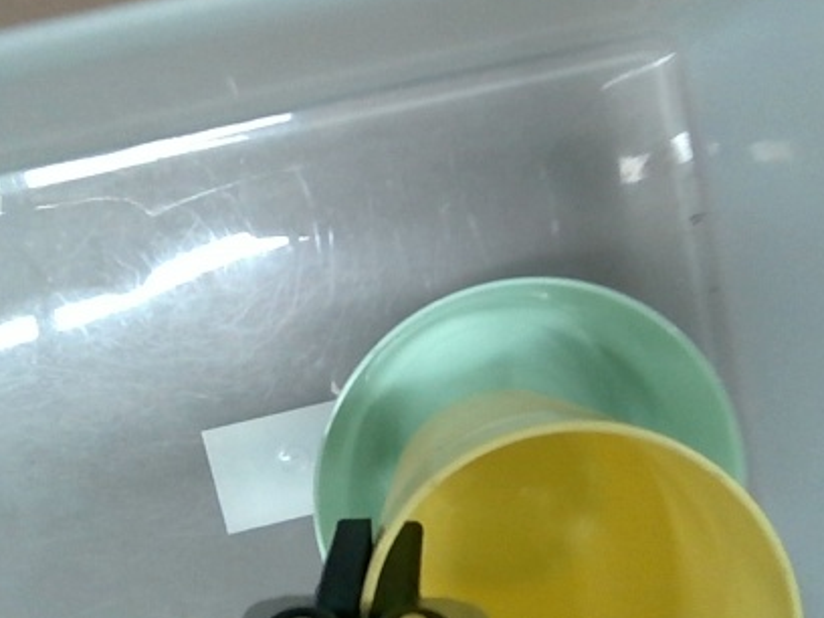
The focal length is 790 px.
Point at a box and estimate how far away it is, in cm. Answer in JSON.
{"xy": [83, 243], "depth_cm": 24.2}
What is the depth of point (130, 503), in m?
0.25
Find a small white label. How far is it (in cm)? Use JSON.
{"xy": [263, 459], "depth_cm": 25.4}
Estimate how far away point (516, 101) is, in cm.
24.8
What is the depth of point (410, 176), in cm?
24.8
